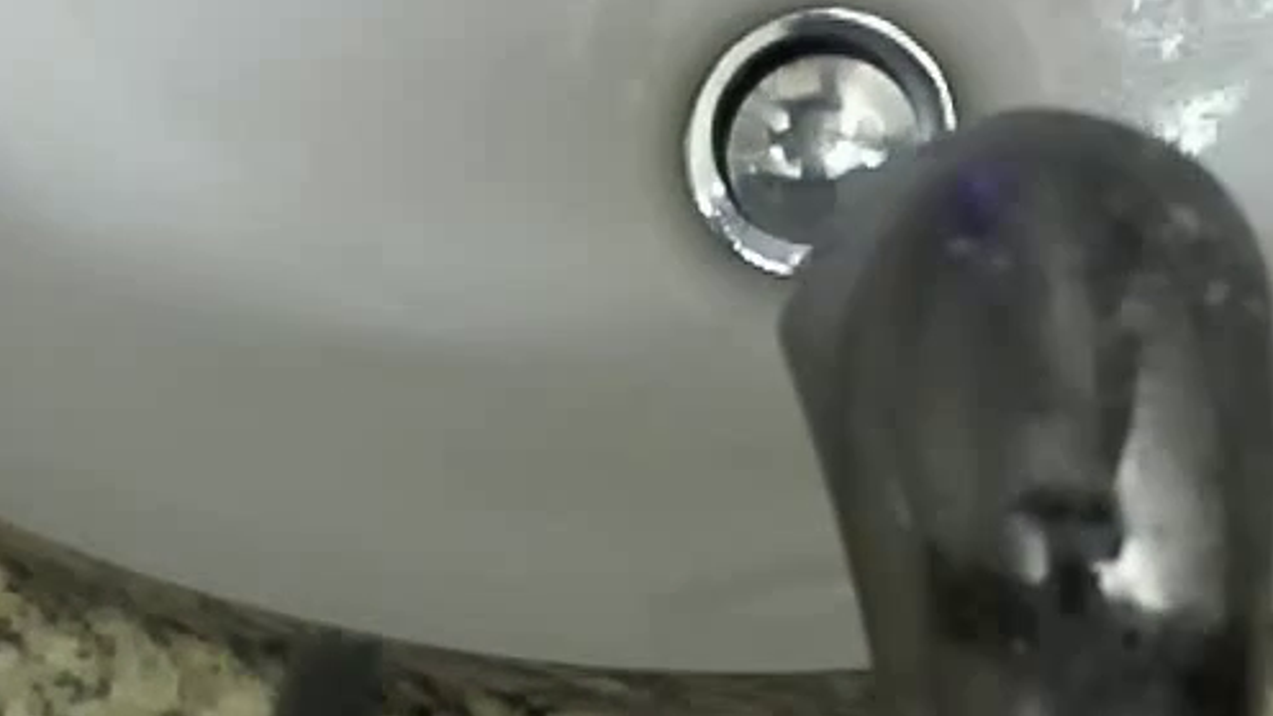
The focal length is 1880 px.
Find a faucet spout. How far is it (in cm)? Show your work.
Pixel: (1030, 327)
Opposite edges: (867, 621), (1265, 616)
Apparent size = sqrt((1265 - 867)^2 + (621 - 616)^2) = 398 px
Actual size: about 3.3 cm
Distance = focal length * actual size / apparent size = 1880 * 3.3 / 398 = 15.6 cm
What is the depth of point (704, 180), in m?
0.360
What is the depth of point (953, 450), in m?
0.156
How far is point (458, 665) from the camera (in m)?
0.253
